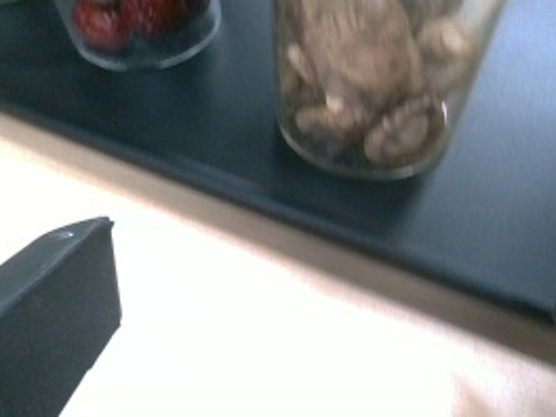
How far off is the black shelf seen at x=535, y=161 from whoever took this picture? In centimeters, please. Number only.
14.8

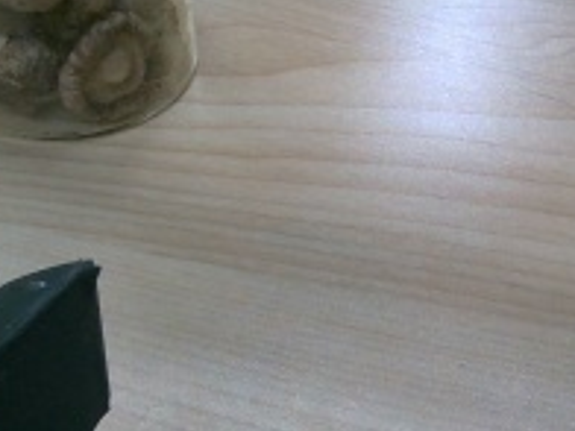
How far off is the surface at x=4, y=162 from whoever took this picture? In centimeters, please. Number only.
15.4

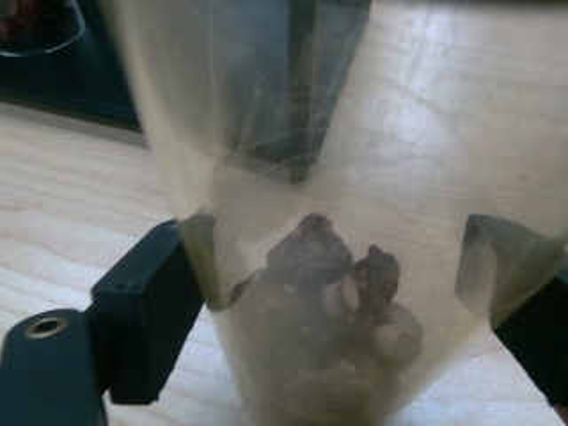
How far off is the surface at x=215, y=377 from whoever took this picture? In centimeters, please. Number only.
14.1

